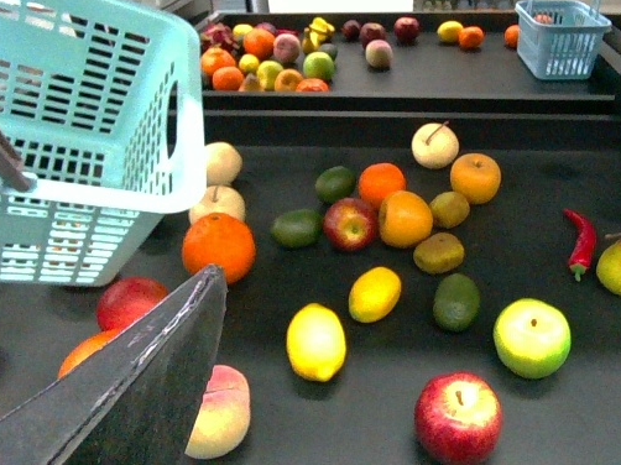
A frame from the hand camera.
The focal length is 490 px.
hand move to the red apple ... 6.3 centimeters right, 34.9 centimeters down, 20.2 centimeters forward.
